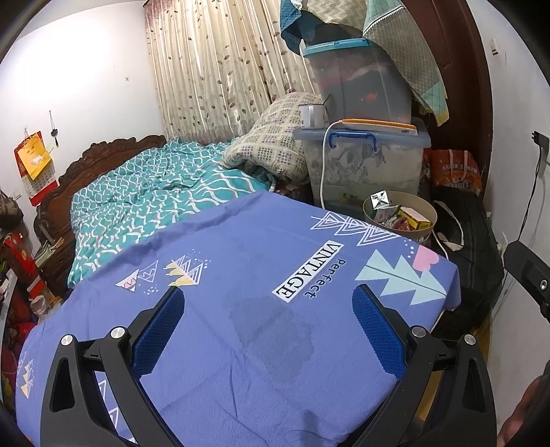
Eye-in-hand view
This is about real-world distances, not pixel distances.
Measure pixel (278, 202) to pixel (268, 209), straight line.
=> Taking depth into account, pixel (278, 202) and pixel (268, 209) are 0.05 m apart.
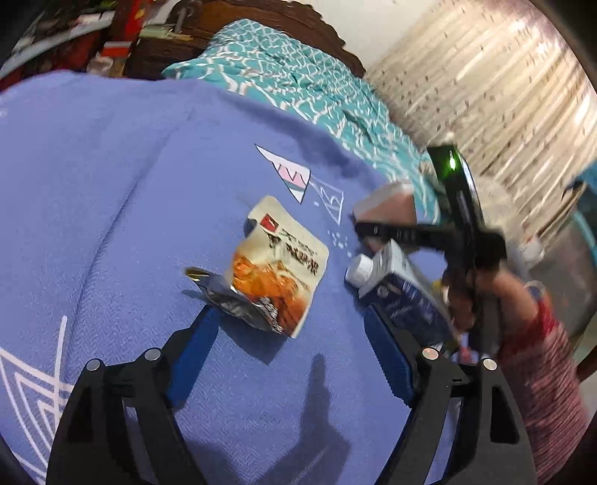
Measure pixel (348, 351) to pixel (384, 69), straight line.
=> Taking depth into account, pixel (348, 351) and pixel (384, 69) are 2.43 m apart.
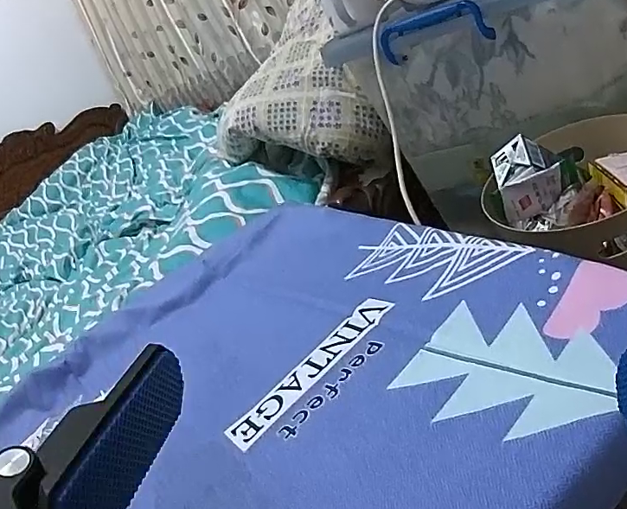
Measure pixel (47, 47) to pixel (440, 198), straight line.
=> Taking depth into account, pixel (47, 47) and pixel (440, 198) are 2.33 m apart.
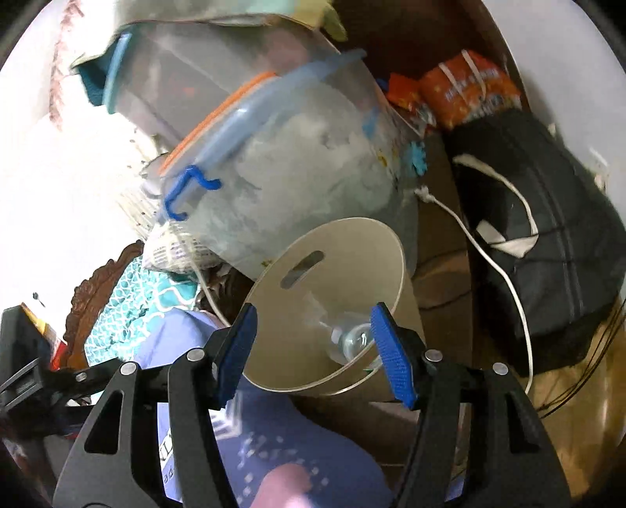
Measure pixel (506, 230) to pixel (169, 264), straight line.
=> Taking depth into account, pixel (506, 230) and pixel (169, 264) are 0.75 m apart.
